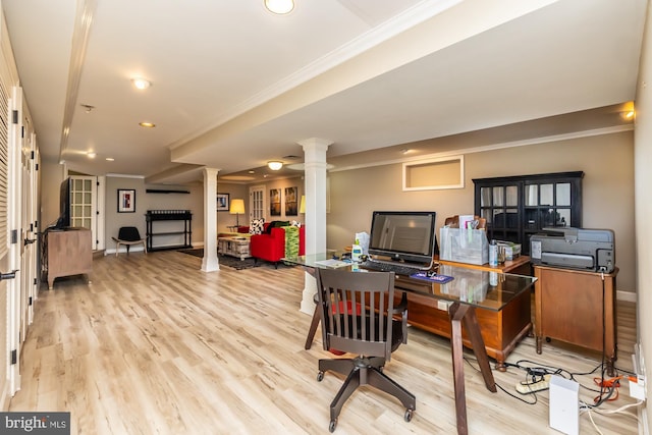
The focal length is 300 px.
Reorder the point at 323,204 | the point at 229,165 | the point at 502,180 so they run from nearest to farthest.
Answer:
the point at 323,204, the point at 502,180, the point at 229,165

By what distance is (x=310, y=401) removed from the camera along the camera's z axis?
188 centimetres

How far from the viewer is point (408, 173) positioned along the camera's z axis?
6059 mm

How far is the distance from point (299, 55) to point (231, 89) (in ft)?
2.81

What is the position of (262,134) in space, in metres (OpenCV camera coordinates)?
(-0.69, -0.90, 3.27)

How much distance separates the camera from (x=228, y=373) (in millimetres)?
2211

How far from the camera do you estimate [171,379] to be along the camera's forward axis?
212cm

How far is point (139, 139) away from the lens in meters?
4.36

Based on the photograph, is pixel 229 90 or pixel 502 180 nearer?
pixel 229 90

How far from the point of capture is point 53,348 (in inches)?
101

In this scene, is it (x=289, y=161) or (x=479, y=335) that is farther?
(x=289, y=161)

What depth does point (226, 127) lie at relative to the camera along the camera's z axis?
11.3 ft

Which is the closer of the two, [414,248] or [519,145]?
[414,248]

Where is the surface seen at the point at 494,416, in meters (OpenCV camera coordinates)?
(0.98, 1.15, 1.75)

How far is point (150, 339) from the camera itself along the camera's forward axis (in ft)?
9.08

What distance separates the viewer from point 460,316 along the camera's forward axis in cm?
172

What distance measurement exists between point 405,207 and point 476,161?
4.98 feet

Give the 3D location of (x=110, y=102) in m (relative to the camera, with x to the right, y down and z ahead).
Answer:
(-2.07, -1.11, 2.90)

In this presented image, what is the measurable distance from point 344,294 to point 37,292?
4813mm

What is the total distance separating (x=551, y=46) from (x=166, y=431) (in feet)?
9.38

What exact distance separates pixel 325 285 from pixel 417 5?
1.58 meters

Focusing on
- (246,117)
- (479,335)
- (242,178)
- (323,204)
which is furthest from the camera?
(242,178)

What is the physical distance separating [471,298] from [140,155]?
6.00m
